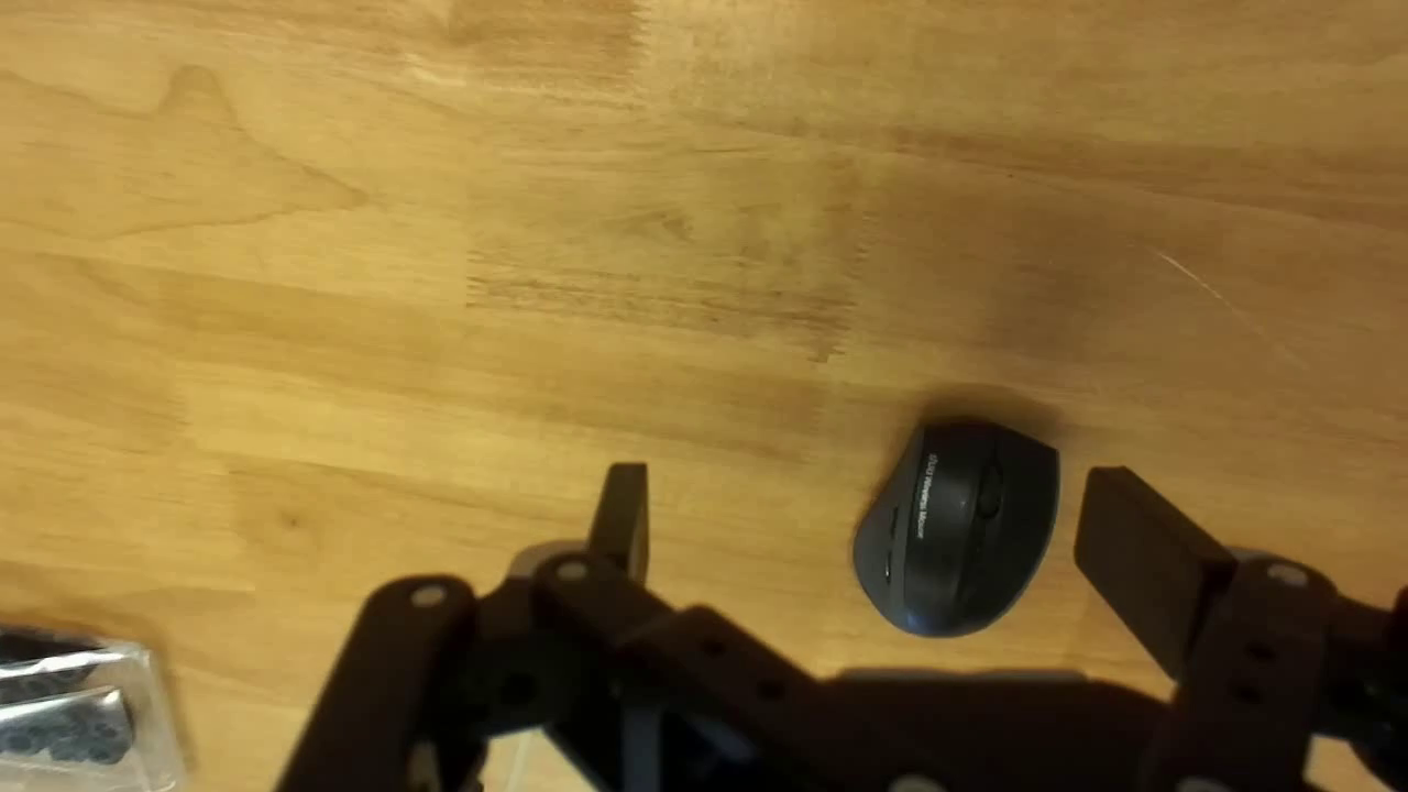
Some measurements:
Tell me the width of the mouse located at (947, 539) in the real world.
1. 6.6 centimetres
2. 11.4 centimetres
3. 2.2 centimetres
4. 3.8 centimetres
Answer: 1
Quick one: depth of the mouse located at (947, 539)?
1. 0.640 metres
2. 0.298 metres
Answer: 2
